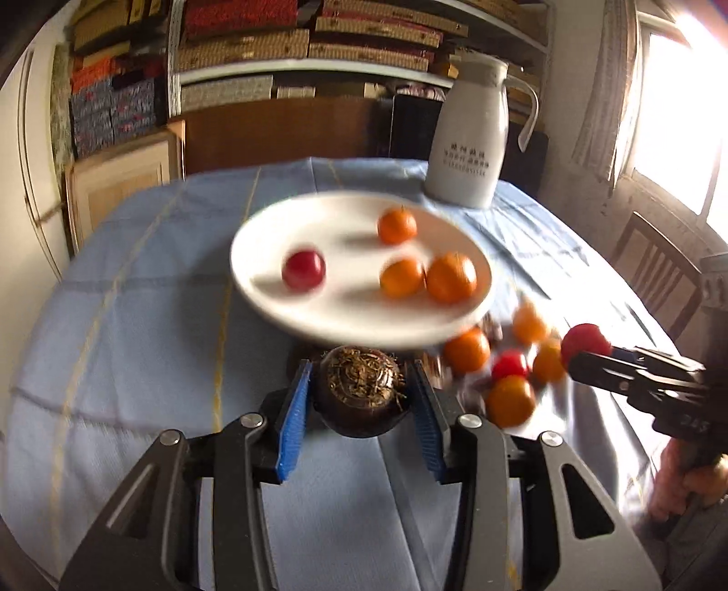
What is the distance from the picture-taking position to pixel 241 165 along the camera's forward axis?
3.228 ft

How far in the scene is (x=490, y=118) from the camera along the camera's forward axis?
14.54 inches

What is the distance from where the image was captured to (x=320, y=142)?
103.3 cm

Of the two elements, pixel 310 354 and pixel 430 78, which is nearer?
pixel 310 354

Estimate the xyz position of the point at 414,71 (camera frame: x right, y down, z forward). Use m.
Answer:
(0.241, -1.017, 0.923)

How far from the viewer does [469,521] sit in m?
0.042

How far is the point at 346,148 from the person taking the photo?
1.080 meters

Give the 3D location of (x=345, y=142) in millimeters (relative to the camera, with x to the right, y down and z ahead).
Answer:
(-65, -668, 1060)

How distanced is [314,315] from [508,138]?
146.2 centimetres

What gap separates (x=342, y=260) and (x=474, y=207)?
1.055 ft

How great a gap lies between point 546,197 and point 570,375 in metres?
1.642

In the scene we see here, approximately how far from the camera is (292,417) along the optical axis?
8.2 centimetres

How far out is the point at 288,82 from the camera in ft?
2.949

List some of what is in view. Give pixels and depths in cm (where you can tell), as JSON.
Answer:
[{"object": "light blue cloth", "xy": [136, 282], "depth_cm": 24.2}, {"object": "white thermos jug", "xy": [468, 136], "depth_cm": 39.2}, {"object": "dark brown water chestnut", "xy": [359, 390]}, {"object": "wooden chair", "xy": [655, 268]}, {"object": "red plum", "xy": [303, 270], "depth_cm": 22.5}, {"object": "white plate", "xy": [272, 237], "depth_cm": 29.1}]

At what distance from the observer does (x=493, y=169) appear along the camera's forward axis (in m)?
0.427

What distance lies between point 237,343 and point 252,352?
0.63 inches

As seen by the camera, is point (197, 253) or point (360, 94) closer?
point (197, 253)

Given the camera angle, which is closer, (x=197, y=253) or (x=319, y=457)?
(x=319, y=457)
